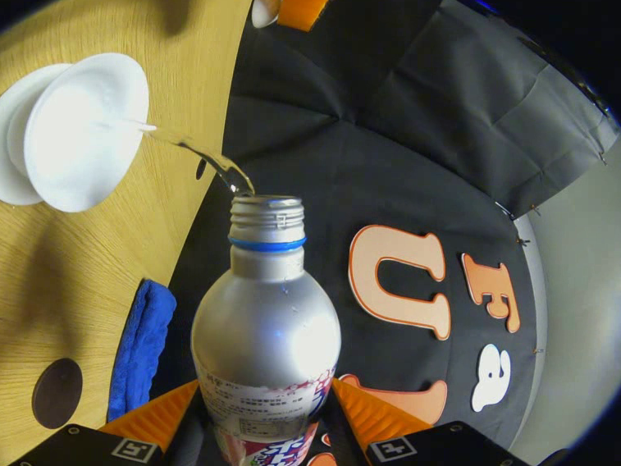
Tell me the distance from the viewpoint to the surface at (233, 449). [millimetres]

approx. 80 millimetres

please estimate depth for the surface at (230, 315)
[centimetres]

approx. 7.5 centimetres

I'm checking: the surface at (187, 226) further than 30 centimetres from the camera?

yes

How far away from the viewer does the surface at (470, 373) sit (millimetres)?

approx. 508 millimetres

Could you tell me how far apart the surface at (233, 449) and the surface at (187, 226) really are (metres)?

approx. 0.483 metres

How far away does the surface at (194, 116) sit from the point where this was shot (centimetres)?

approx. 33.4 centimetres

